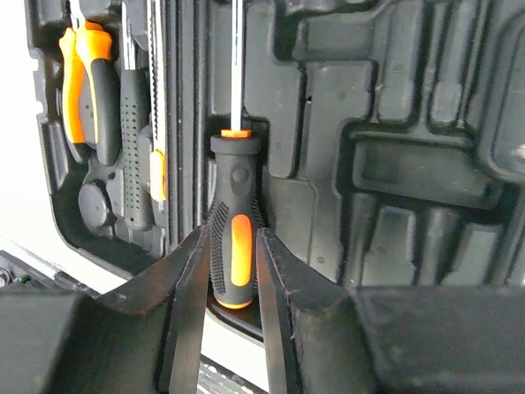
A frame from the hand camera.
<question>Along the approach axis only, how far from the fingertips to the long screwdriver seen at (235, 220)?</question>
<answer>about 19 mm</answer>
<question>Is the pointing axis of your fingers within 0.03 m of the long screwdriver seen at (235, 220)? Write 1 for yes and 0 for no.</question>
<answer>1</answer>
